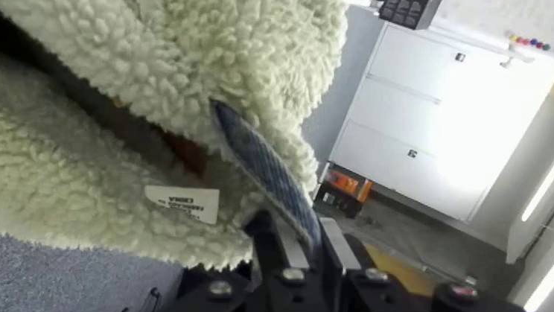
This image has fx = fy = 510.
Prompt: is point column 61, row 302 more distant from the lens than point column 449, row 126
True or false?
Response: False.

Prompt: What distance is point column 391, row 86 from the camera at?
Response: Approx. 6.70 m.

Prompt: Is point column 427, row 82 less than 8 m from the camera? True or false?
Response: True.

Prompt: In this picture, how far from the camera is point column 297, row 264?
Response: Approx. 0.14 m.

